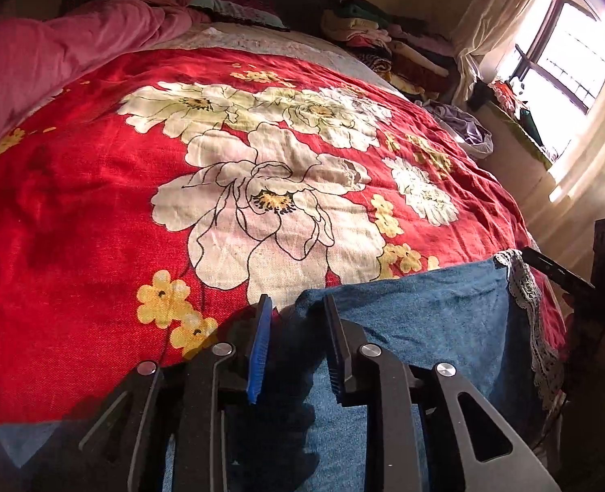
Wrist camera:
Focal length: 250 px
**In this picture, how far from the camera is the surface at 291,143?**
20.9 centimetres.

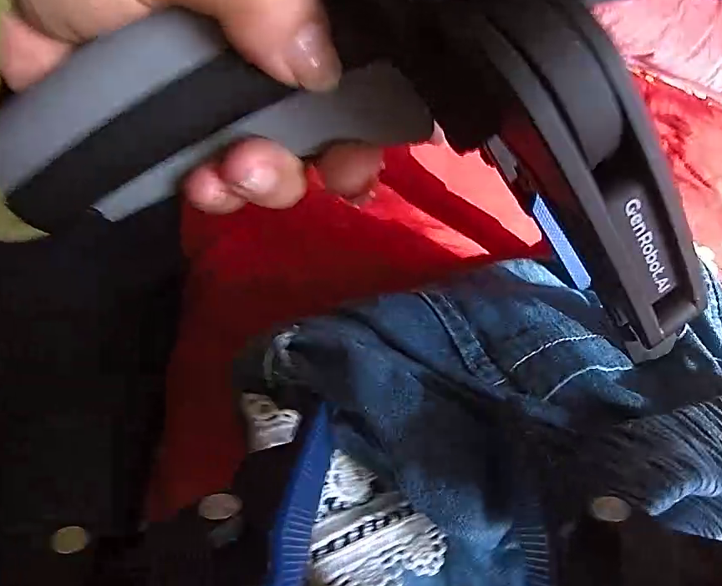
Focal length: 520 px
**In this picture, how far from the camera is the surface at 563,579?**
6.8 centimetres.

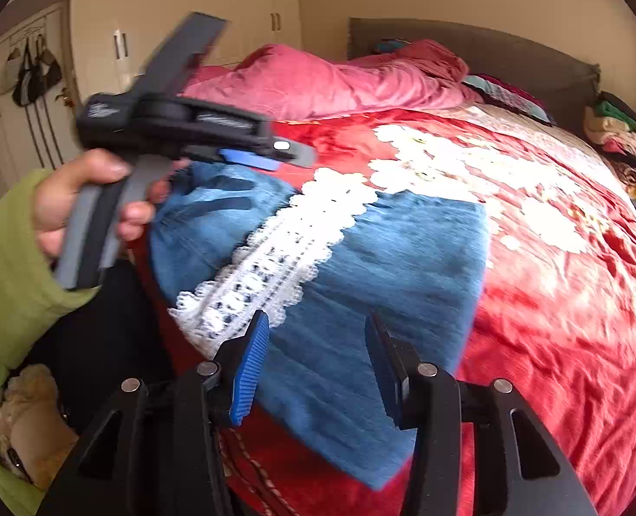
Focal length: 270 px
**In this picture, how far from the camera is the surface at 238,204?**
26.0 centimetres.

